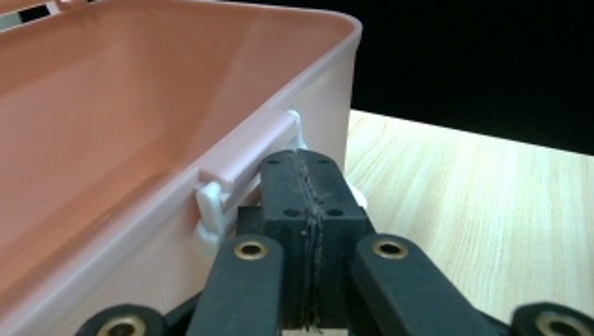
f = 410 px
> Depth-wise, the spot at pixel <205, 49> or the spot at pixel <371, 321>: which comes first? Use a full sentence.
Between the spot at pixel <371, 321> and the spot at pixel <205, 49>, the nearer to the camera turns out to be the spot at pixel <371, 321>.
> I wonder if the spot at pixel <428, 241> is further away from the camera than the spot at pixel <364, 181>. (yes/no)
No
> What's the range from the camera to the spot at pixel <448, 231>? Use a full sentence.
The camera is separated from the spot at pixel <448, 231> by 10.0 inches.
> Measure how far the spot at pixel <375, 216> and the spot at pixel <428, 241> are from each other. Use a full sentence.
The direct distance between the spot at pixel <375, 216> and the spot at pixel <428, 241> works out to 1.3 inches.
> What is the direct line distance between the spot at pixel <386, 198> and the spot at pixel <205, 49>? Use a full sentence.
The estimated distance from the spot at pixel <205, 49> to the spot at pixel <386, 198> is 5.9 inches.
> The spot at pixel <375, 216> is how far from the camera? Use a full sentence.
The depth at the spot at pixel <375, 216> is 10.4 inches.
